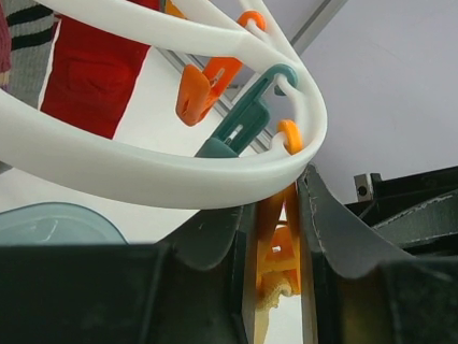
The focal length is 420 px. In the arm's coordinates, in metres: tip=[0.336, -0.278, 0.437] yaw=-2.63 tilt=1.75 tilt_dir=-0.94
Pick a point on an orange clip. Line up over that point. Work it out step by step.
Orange clip: pixel (280, 258)
Where the gripper would land: (278, 173)
Error right in the image ≈ 0.005 m
Error up in the image ≈ -0.030 m
Image right, in the arm's axes = (cos(yaw), sin(yaw)) = (cos(-2.63), sin(-2.63)) = (-0.872, -0.490)
Image up, in the arm's axes = (-sin(yaw), cos(yaw)) = (0.490, -0.872)
Move = error right * image right + error up * image up = 0.005 * (-0.872, -0.490) + (-0.030) * (0.490, -0.872) = (-0.019, 0.024) m
New position = tip + move = (0.336, -0.278) + (-0.019, 0.024) = (0.317, -0.254) m
Length of the move = sqrt((-0.019)^2 + 0.024^2) = 0.031 m
Lined up already (within 0.02 m)? 0.031 >= 0.02, so no
